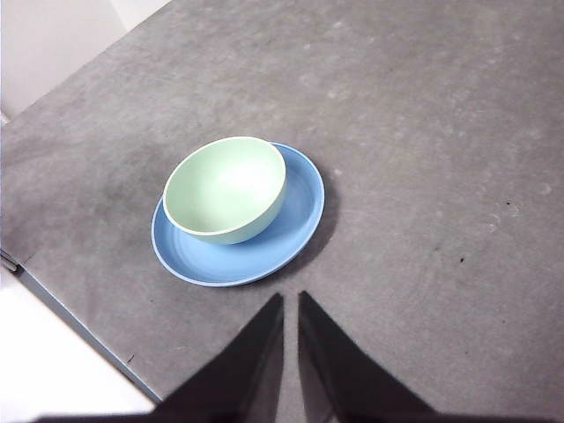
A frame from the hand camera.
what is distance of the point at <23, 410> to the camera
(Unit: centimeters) I'd estimate 37.9 centimeters.
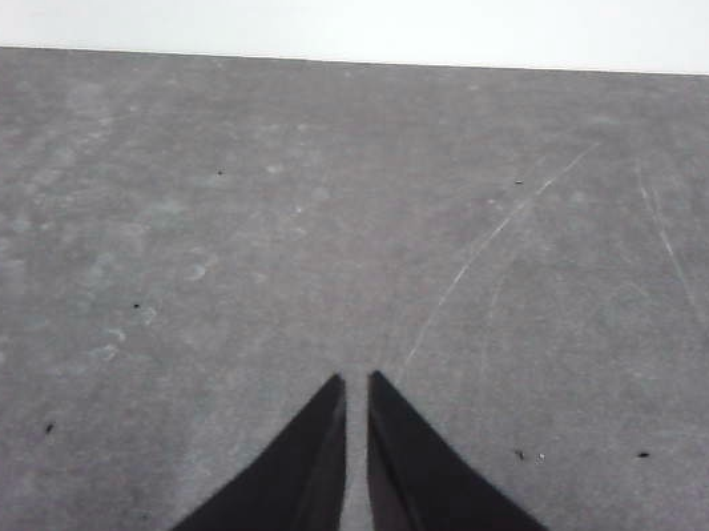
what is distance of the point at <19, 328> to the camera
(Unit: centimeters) I'd estimate 29.9 centimeters.
